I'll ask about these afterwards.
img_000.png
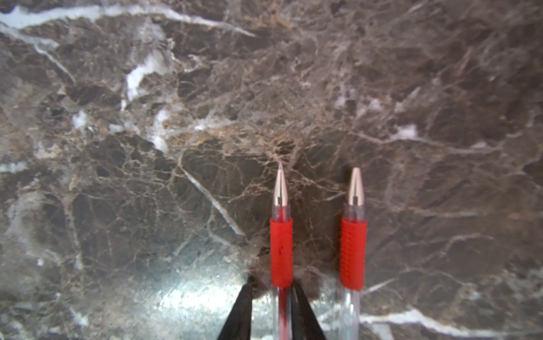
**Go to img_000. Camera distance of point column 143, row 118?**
Point column 143, row 118 has a depth from the camera of 9.5 centimetres.

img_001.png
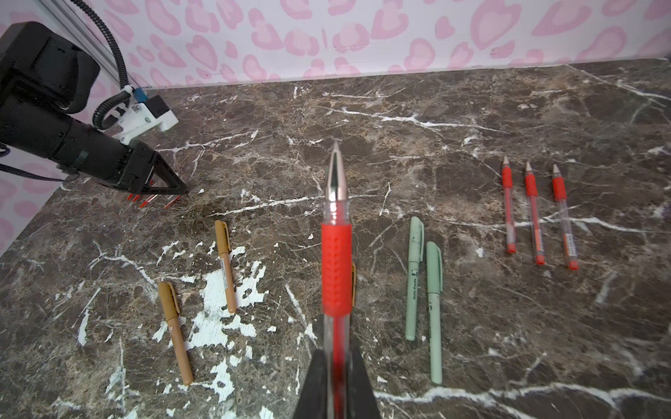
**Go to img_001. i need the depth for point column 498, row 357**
Measured from the camera, point column 498, row 357 is 23.6 centimetres away.

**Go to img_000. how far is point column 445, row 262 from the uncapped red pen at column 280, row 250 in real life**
Straight-line distance, the uncapped red pen at column 280, row 250 to point column 445, row 262: 7.9 centimetres.

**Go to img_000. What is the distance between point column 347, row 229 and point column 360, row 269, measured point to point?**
Between point column 347, row 229 and point column 360, row 269, the distance is 1.8 centimetres.

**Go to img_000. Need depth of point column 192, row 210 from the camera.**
Relative to the camera, point column 192, row 210 sits at a depth of 9.8 centimetres.

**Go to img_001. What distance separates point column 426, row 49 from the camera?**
Point column 426, row 49 is at a depth of 46.0 centimetres.

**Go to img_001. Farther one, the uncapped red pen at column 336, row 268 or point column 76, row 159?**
Between the uncapped red pen at column 336, row 268 and point column 76, row 159, the more distant from the lens is point column 76, row 159.

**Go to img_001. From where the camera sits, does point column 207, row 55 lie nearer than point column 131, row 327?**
No.

